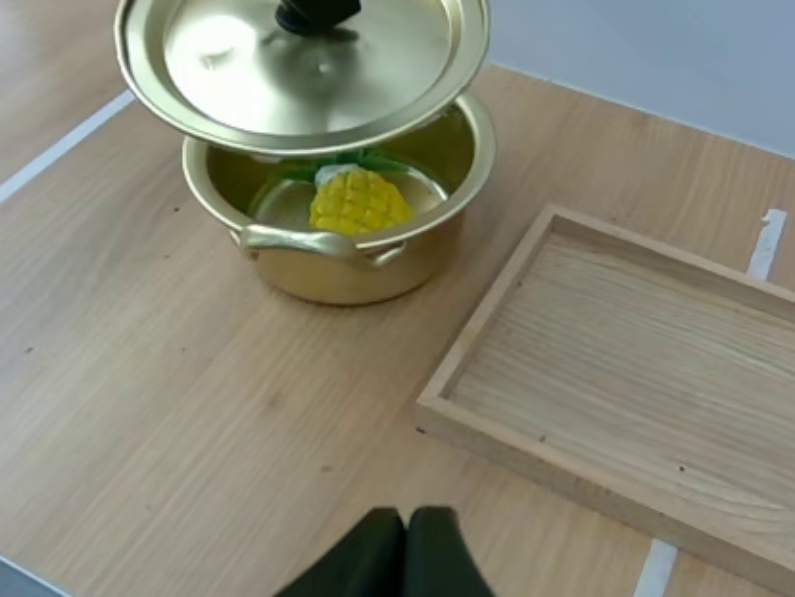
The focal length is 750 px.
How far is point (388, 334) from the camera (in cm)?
41.1
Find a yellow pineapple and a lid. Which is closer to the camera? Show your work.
Yellow pineapple: pixel (356, 202), depth: about 39.3 cm
Lid: pixel (210, 62), depth: about 33.6 cm
Compare the depths: 33.6 < 39.3
Closer: lid
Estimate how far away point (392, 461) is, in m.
0.364
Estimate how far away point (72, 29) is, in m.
0.573
